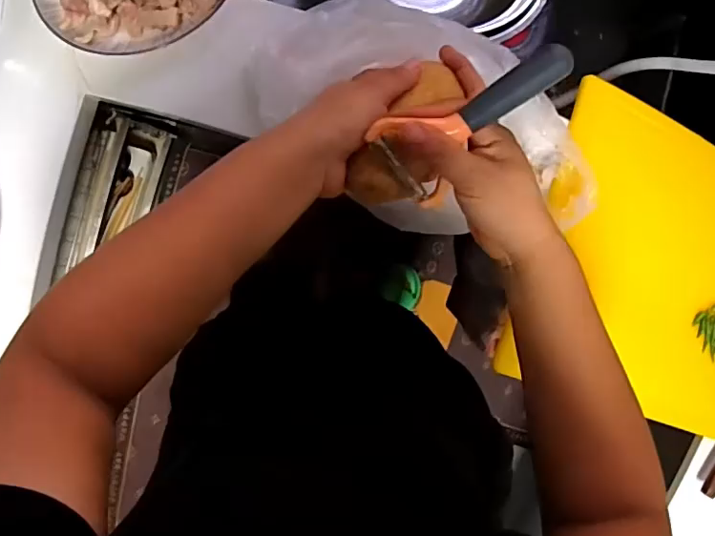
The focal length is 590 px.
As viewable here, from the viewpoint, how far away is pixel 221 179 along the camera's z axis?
338 mm

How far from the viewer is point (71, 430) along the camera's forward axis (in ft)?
0.890

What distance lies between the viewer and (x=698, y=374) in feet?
2.019

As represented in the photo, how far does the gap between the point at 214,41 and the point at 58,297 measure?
1.014ft

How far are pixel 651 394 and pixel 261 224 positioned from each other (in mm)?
510

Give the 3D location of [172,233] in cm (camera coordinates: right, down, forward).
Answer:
(-10.5, -2.1, 32.5)

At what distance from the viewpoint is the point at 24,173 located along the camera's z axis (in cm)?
51.9

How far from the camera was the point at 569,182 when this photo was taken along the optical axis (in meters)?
0.548

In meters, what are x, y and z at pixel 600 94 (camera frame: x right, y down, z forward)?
(0.246, -0.181, 0.543)

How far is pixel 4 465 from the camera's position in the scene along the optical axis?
0.238 meters

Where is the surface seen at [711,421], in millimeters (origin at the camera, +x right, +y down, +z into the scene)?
(461, 177, 640)

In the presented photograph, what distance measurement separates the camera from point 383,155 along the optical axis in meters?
0.373

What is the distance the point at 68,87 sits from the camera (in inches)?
20.17

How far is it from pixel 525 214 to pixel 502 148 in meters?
0.047

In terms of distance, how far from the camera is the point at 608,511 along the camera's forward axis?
30.5cm
